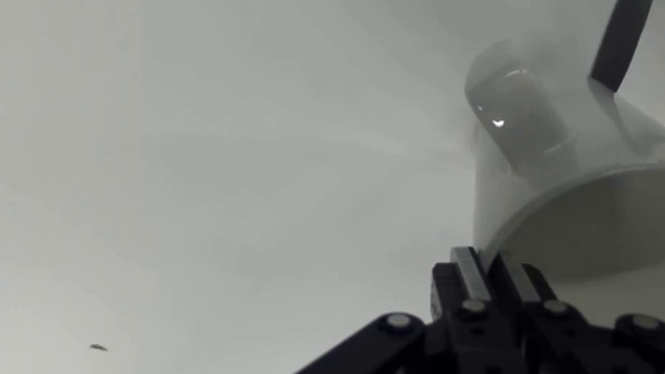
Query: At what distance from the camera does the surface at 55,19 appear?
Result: Approximately 0.231 m
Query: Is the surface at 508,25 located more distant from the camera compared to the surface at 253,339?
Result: Nope
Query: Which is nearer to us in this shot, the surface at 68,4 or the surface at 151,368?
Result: The surface at 68,4
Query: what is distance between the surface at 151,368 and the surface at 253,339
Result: Approximately 0.053 m
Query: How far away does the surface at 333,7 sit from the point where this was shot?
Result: Approximately 0.232 m
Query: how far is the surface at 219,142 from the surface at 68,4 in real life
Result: Approximately 0.079 m
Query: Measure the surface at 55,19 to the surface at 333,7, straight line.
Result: Approximately 0.113 m
